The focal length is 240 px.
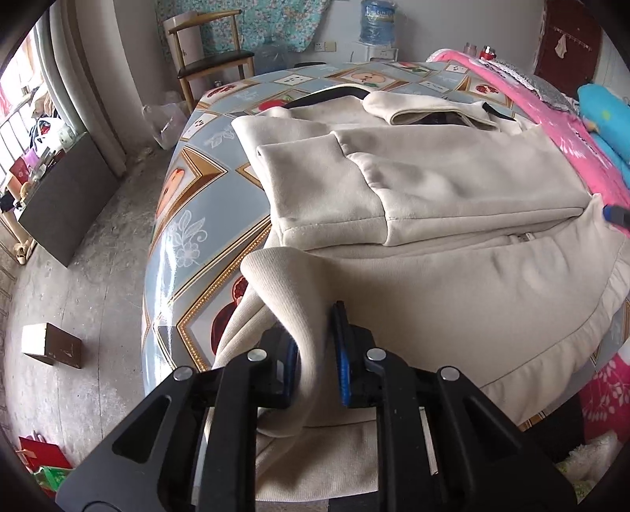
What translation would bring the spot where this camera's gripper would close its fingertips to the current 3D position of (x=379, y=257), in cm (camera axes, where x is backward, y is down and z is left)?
(-0.9, -3.1, -3.7)

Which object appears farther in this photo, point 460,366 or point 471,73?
point 471,73

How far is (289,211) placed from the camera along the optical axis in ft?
0.485

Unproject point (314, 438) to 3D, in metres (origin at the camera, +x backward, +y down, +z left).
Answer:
(-0.089, 0.088, 0.001)

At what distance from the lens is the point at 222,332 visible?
134 millimetres

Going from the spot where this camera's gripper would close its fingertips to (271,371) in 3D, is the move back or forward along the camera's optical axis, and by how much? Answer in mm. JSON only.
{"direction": "back", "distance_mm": 56}

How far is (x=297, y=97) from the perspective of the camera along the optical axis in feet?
1.057

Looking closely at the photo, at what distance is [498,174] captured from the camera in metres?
0.194

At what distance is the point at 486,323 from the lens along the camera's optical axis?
115 mm

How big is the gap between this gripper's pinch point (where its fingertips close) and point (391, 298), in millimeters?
42

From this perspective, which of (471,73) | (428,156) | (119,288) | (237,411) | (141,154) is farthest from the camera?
(141,154)

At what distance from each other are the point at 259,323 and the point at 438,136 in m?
0.245

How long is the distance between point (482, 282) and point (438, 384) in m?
0.094

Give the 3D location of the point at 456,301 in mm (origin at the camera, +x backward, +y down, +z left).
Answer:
(-122, 30, -81)

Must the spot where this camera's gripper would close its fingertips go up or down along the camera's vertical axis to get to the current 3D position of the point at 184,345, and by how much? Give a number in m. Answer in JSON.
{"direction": "down", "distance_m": 0.026}

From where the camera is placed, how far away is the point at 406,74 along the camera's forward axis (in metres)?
0.416

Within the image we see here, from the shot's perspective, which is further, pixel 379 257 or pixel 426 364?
pixel 379 257

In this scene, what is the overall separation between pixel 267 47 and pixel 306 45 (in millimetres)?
302

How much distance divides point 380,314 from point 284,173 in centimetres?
11.2

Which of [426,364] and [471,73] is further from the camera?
[471,73]

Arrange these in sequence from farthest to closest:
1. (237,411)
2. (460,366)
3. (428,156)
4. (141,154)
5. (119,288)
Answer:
1. (141,154)
2. (119,288)
3. (428,156)
4. (460,366)
5. (237,411)

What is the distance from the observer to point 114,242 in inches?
30.85

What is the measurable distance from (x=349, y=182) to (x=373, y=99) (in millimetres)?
160

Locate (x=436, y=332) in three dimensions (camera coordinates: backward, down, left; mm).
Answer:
(-115, 44, -65)

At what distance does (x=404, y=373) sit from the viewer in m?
0.067

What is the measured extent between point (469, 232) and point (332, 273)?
4.01 inches

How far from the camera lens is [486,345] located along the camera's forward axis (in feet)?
0.357
